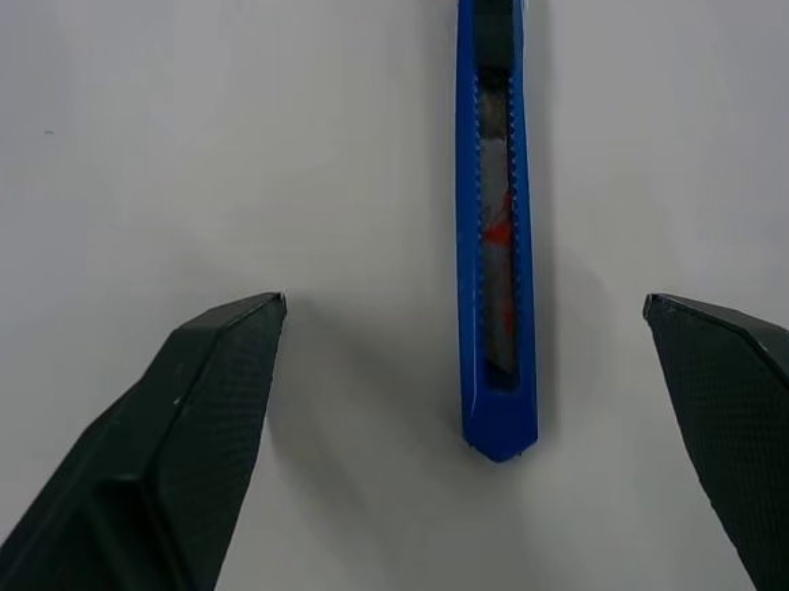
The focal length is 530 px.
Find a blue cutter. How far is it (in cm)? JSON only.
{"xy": [493, 216], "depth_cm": 10.7}
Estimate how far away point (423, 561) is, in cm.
10.0
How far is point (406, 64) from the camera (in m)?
0.11
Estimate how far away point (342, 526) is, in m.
0.10
